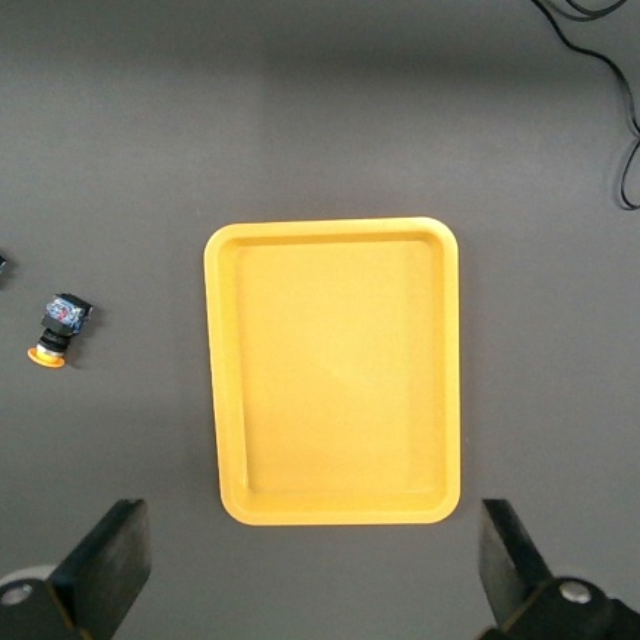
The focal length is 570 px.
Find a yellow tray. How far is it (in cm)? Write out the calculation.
Pixel: (333, 314)
Edges: (330, 222), (338, 524)
Size in the image = sqrt((338 - 330)^2 + (524 - 222)^2) = 302 px
Real size: about 33.1 cm
Depth = focal length * real size / size in the image = 570 * 33.1 / 302 = 62.5 cm
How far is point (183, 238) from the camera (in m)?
0.624
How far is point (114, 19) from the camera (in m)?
0.597
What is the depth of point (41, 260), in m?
0.637
